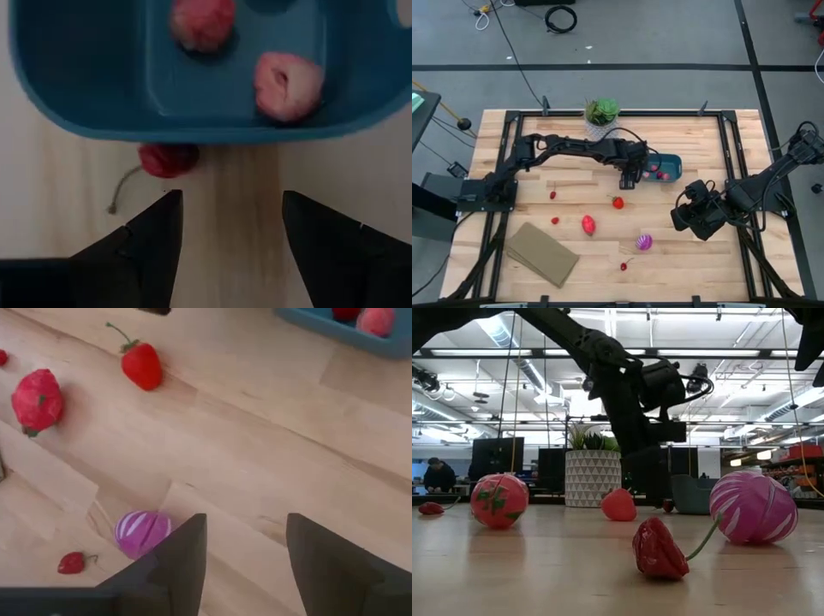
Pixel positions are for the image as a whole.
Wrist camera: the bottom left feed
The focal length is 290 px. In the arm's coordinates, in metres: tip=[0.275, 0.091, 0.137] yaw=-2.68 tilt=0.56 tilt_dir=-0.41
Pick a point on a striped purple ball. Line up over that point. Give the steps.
Striped purple ball: pixel (142, 530)
Going straight down, the gripper lands at: (302, 505)
Gap right in the image ≈ -0.127 m
Gap up in the image ≈ -0.023 m
Image right, in the arm's axes = (cos(yaw), sin(yaw)) = (cos(-2.68), sin(-2.68)) = (-0.895, -0.445)
Image up, in the arm's axes = (-sin(yaw), cos(yaw)) = (0.445, -0.895)
Move = gap right * image right + gap up * image up = -0.127 * (-0.895, -0.445) + (-0.023) * (0.445, -0.895) = (0.103, 0.077) m
New position = tip + move = (0.275, 0.091) + (0.103, 0.077) = (0.378, 0.168) m
Length of the move = sqrt(0.103^2 + 0.077^2) = 0.129 m
Lined up already (within 0.02 m)? 0.129 >= 0.02, so no
